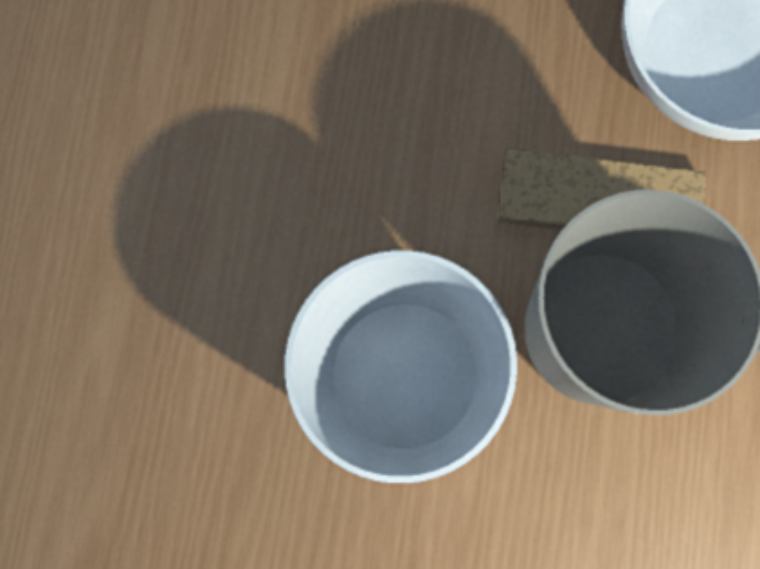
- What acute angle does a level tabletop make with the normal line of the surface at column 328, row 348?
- About 9 deg
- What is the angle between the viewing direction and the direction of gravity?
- About 9 deg
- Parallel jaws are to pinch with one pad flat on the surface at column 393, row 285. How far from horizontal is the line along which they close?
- About 7 deg
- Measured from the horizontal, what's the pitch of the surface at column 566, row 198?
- About 0 deg
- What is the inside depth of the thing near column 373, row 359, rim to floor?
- About 8.0cm
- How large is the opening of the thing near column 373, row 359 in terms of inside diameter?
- About 9.0cm
